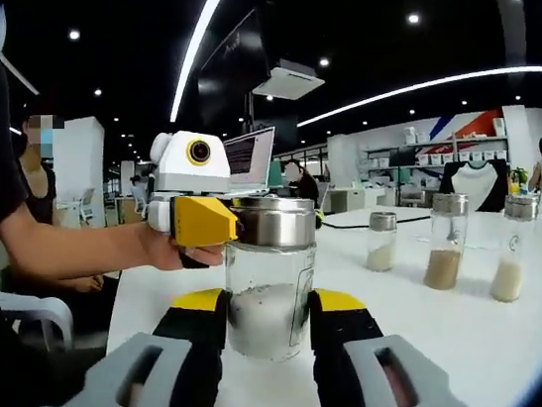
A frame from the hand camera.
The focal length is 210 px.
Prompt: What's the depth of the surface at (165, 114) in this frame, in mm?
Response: 4341 millimetres

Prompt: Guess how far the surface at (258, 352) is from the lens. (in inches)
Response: 3.6 inches

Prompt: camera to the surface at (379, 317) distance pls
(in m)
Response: 0.172 metres

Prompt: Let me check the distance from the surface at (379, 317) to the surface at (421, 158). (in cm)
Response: 532.0 centimetres

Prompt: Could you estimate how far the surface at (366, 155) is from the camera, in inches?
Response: 205.5 inches

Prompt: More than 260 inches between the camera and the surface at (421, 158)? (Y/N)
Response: N

